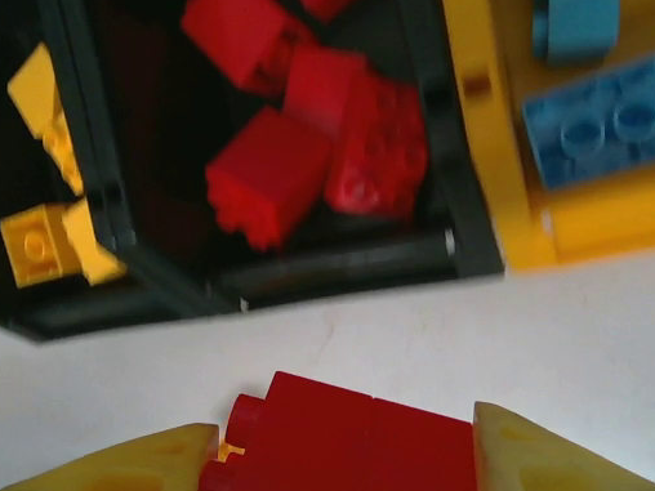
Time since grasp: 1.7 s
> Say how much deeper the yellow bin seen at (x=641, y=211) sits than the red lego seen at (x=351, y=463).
2.5 inches
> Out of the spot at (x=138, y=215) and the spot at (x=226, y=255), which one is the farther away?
The spot at (x=226, y=255)
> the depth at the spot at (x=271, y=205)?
7.3 inches
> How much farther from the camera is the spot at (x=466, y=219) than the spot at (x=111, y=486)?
3.3 inches
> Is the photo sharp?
No, it looks rather blurry, especially around the bins.
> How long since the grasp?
1.7 seconds
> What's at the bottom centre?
Red toy building bricks
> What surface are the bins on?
A plain white surface
